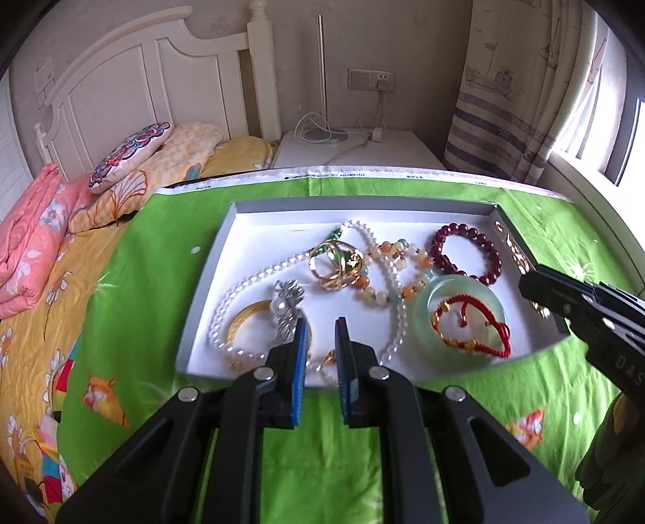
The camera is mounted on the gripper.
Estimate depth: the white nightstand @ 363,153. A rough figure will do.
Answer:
68 cm
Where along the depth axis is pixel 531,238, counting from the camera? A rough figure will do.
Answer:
23 cm
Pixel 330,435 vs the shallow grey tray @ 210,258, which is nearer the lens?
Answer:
pixel 330,435
